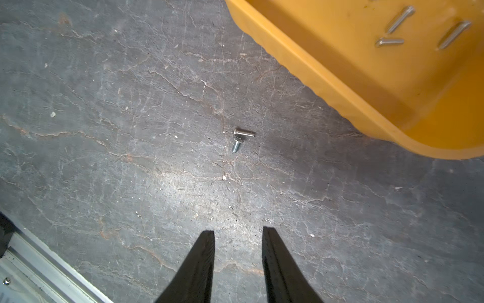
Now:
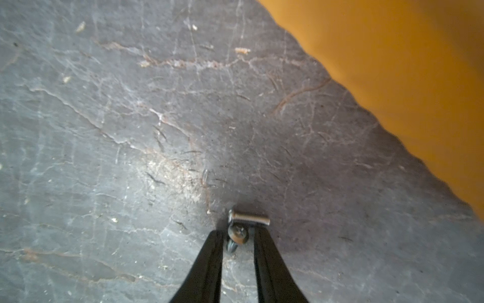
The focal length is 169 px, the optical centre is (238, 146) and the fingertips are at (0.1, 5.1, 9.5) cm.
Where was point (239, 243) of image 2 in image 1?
[239, 148]
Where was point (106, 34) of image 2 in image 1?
[186, 48]
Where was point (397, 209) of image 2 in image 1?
[320, 130]
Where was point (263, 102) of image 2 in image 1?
[252, 76]
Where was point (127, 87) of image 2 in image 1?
[192, 70]
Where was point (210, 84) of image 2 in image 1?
[228, 68]
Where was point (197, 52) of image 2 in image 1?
[223, 55]
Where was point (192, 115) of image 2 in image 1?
[219, 82]
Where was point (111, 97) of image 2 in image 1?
[184, 74]
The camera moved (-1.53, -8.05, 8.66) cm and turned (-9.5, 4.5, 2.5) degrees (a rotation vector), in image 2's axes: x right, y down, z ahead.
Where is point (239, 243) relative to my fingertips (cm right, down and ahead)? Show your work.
In image 1: (239, 148)
Lens distortion: small
Without the rotation = (239, 148) rotated by (9.5, -4.5, -2.5) degrees = (225, 120)
Parallax in y = 120 - 243 = -123 px
Pixels from centre = 120 - 146 = -26 px
Depth = (focal length * move down - pixels from centre * move ahead) / parallax = (169 * (-8.05) - (-26) * 8.66) / (-123) = (-1360.45 - (-225.16)) / (-123) = -1135.29 / (-123) = 9.2 cm
Right of the camera: about 0.1 cm
Down from the camera: about 4.9 cm
Offset = (right, down, depth) - fingertips = (0.1, 4.9, 9.2) - (0.1, 5.1, 9.5) = (0.0, -0.2, -0.3) cm
Would closing now pinch that exact spot? yes
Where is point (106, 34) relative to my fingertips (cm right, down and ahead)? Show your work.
In image 1: (186, 48)
Lens distortion: small
Without the rotation = (186, 48) rotated by (9.5, -4.5, -2.5) degrees = (158, 5)
Parallax in x = 158 - 106 = 52 px
Pixels from centre = 158 - 238 = -80 px
Depth = (focal length * move right - pixels from centre * move ahead) / parallax = (169 * (-1.53) - (-80) * 8.66) / 52 = (-258.57 - (-692.8)) / 52 = 434.23 / 52 = 8.4 cm
Right of the camera: about -6.5 cm
Down from the camera: about -5.2 cm
Offset = (right, down, depth) - fingertips = (-6.5, -5.2, 8.4) - (0.1, 5.1, 9.5) = (-6.6, -10.3, -1.1) cm
Would closing now pinch that exact spot? no
